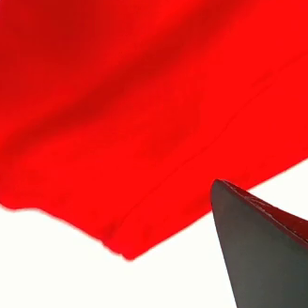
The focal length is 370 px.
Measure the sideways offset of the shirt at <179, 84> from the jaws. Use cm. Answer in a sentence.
The TCP must translate sideways to align with the shirt at <179, 84>, by 4.2 cm to the right.

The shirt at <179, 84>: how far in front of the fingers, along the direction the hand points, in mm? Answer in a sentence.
Counting only the direction the gripper points, the shirt at <179, 84> is ahead of the jaw tips by 74 mm.

